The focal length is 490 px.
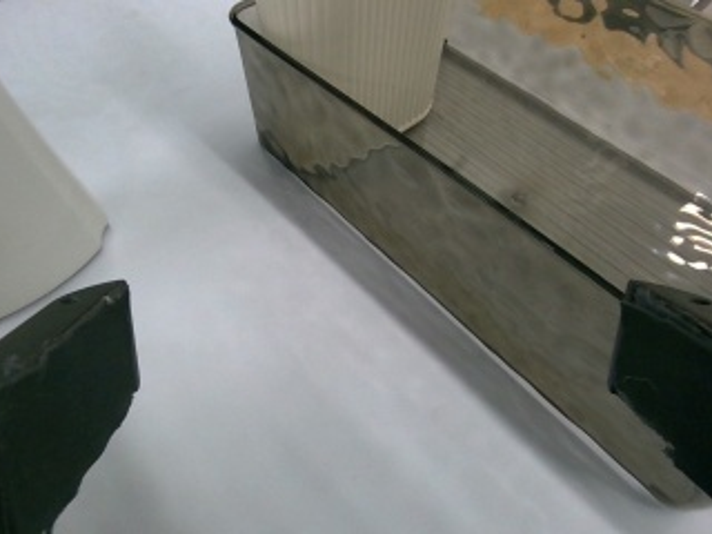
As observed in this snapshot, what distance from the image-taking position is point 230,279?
22.6cm

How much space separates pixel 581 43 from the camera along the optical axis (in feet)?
0.851

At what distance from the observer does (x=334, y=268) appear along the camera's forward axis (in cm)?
23.1

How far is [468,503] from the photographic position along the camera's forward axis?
0.590 ft

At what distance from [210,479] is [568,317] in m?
0.141

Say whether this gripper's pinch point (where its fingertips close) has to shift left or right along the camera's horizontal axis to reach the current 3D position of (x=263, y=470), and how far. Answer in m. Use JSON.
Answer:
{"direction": "left", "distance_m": 0.038}

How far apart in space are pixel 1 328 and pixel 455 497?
20.8 centimetres

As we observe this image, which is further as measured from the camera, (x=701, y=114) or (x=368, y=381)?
(x=701, y=114)

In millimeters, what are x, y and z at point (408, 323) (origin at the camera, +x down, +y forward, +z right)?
(25, 217, 23)

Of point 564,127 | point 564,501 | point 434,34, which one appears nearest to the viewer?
point 564,501

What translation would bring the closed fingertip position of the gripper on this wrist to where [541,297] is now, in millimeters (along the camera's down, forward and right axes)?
(3, 49, 58)

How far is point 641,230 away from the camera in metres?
0.248

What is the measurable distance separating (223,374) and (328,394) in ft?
0.148

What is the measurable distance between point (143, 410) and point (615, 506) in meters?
0.184

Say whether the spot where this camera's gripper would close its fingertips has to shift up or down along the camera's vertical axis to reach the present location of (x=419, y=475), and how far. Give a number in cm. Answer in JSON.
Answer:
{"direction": "down", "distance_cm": 7.2}

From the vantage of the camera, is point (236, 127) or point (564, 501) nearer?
point (564, 501)

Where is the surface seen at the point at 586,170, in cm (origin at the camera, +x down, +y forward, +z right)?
(-5.2, 26.8, 12.4)

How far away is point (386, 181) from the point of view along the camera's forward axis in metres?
0.191

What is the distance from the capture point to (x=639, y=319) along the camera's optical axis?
0.083 meters

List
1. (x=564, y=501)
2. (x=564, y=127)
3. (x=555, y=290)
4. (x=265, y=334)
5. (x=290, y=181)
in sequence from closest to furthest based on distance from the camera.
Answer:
(x=555, y=290), (x=564, y=501), (x=265, y=334), (x=290, y=181), (x=564, y=127)

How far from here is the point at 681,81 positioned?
0.235 meters

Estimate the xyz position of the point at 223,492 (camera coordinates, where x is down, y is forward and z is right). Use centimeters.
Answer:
(8.5, 17.8, -5.0)

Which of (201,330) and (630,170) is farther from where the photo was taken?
(630,170)

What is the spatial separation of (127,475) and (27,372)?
14.5 centimetres

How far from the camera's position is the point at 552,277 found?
0.498ft

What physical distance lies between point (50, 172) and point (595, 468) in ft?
0.798

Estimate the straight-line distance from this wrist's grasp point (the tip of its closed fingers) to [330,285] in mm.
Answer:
114
